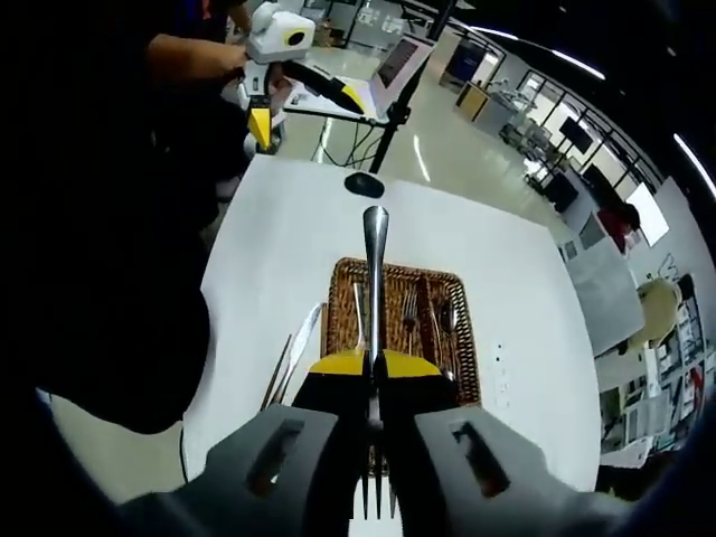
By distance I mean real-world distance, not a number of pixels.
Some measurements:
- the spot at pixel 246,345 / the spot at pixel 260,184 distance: 14.3 inches.
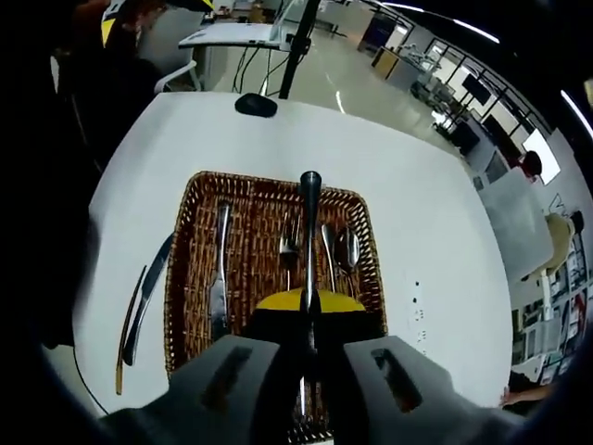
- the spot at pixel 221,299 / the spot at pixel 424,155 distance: 27.0 inches.
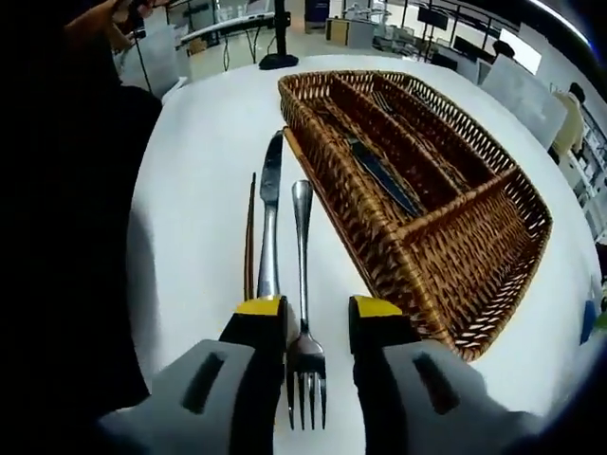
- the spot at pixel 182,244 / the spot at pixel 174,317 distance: 2.7 inches.
